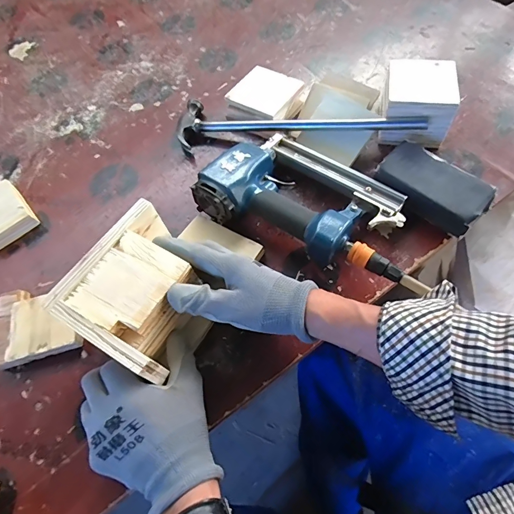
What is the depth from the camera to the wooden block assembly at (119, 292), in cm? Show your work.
Edge pixels: (152, 204), (48, 312)
Actual size across the line of sight: about 15.3 cm
Apparent size = sqrt((152 - 48)^2 + (312 - 204)^2) = 150 px
Focal length: about 370 px
Distance from the camera = focal length * actual size / apparent size = 370 * 15.3 / 150 = 37.7 cm
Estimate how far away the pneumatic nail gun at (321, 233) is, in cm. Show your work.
Edge pixels: (200, 170), (351, 235)
Actual size across the line of sight: about 20.7 cm
Apparent size = sqrt((351 - 200)^2 + (235 - 170)^2) = 164 px
Distance from the camera = focal length * actual size / apparent size = 370 * 20.7 / 164 = 46.7 cm
